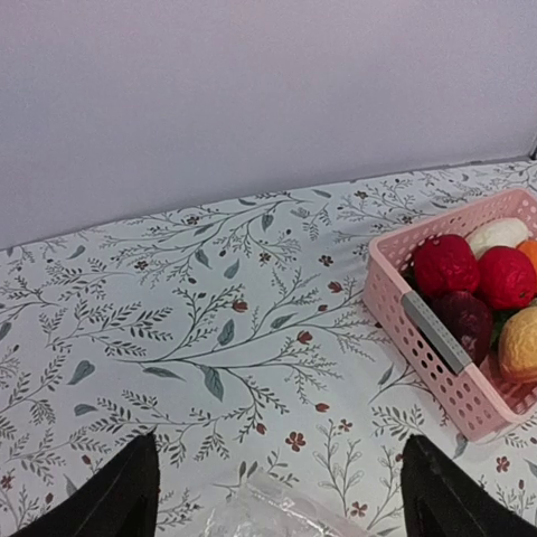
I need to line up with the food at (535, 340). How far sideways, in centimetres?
right 23.5cm
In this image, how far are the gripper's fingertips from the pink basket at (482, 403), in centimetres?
23.2cm
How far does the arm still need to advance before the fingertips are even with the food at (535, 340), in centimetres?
17.3cm
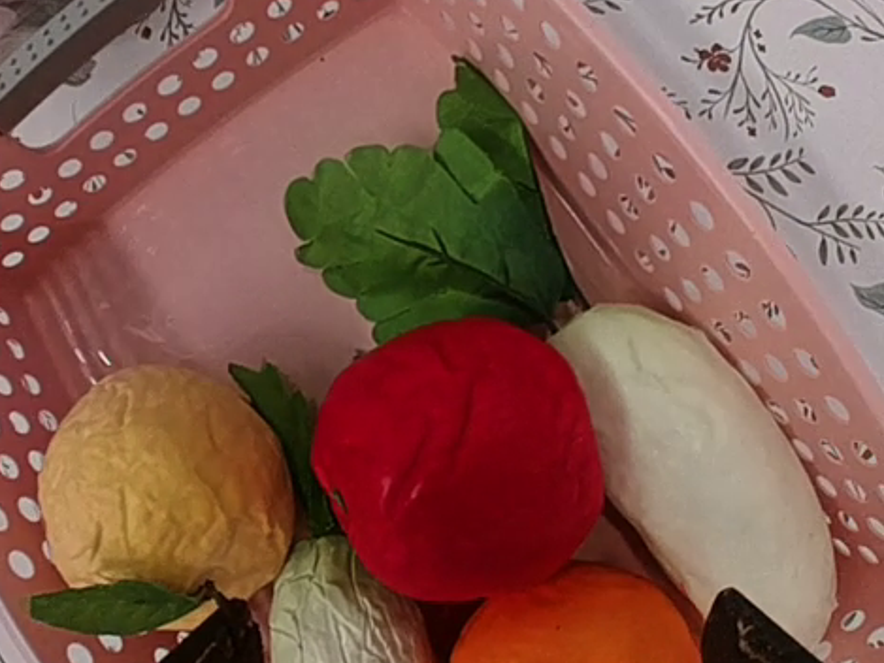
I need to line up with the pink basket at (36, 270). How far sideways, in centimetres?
left 16.8cm
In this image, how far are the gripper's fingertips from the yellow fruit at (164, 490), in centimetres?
8.4cm
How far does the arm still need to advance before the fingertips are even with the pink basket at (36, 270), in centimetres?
13.2cm
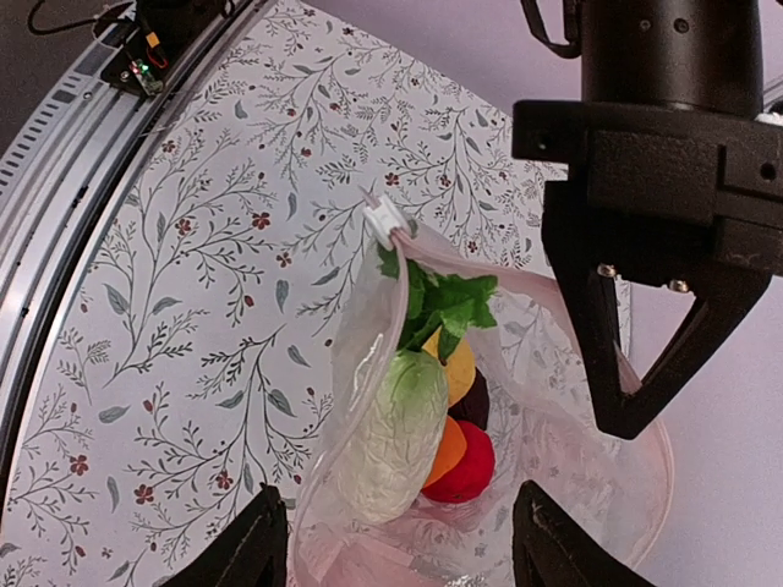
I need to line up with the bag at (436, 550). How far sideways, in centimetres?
right 4.4cm
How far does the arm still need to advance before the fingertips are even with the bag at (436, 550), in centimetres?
16.2cm
